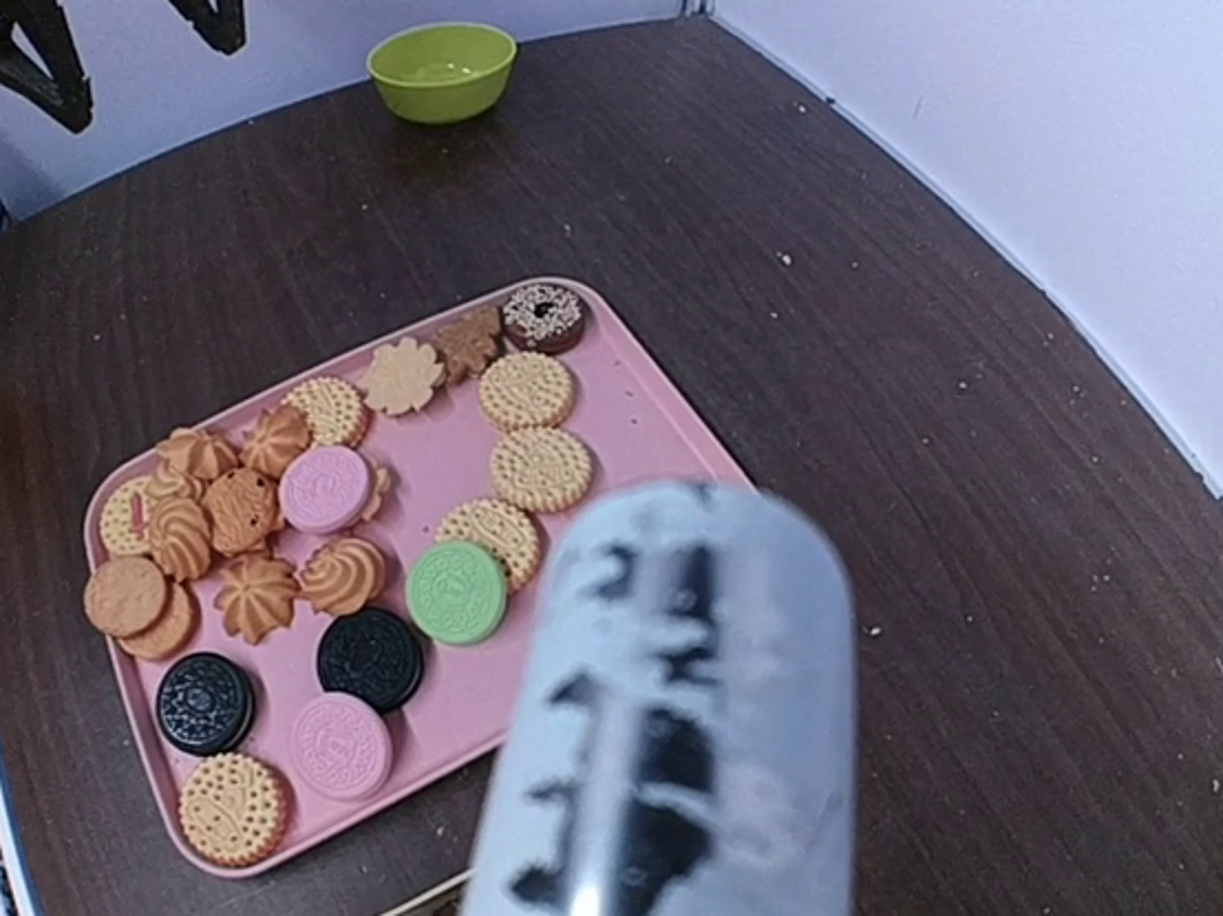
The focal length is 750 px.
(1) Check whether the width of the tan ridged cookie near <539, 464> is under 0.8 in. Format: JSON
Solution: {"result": false}
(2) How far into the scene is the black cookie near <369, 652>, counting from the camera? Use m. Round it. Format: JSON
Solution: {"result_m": 0.29}
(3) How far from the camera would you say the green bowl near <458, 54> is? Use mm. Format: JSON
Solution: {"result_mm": 504}
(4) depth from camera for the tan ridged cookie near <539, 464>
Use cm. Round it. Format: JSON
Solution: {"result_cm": 35}
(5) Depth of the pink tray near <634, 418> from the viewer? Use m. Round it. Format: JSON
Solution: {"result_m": 0.38}
